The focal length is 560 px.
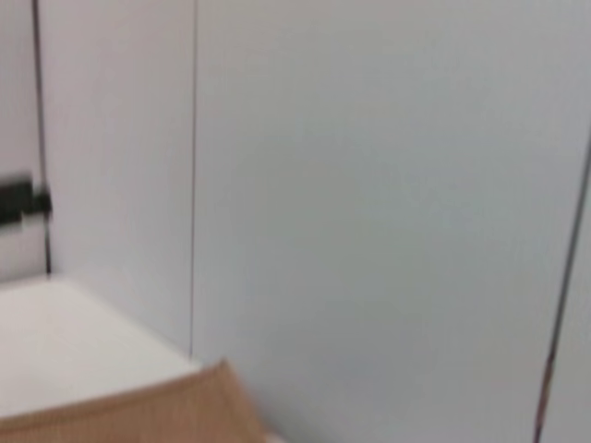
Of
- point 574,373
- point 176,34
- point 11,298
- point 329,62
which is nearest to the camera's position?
point 574,373

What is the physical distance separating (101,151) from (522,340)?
59.2cm

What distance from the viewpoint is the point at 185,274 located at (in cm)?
65.8

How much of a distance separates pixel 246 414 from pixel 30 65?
62.4cm

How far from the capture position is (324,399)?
516 mm

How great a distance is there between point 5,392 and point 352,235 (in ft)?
1.383

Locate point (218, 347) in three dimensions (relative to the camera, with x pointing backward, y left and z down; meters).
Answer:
(-0.631, 0.094, 0.140)

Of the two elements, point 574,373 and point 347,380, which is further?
point 347,380

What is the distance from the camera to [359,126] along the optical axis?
0.434 meters

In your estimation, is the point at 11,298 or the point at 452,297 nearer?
the point at 452,297

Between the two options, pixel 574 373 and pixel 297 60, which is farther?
pixel 297 60

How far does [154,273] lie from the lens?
2.322ft

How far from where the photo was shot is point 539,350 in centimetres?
36.1

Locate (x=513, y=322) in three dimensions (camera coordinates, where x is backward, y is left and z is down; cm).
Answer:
(-36.9, -13.9, 6.5)

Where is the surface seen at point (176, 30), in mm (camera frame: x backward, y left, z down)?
(-600, 133, -205)

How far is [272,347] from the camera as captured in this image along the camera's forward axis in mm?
561

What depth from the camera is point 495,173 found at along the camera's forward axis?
362mm

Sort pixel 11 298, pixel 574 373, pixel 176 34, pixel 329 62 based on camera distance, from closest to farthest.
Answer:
pixel 574 373 → pixel 329 62 → pixel 176 34 → pixel 11 298

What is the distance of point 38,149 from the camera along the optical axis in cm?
88.0

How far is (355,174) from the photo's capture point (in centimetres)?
44.5

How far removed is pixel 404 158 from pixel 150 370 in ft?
1.372

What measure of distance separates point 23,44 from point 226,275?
519 millimetres

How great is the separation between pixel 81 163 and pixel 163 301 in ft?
0.814
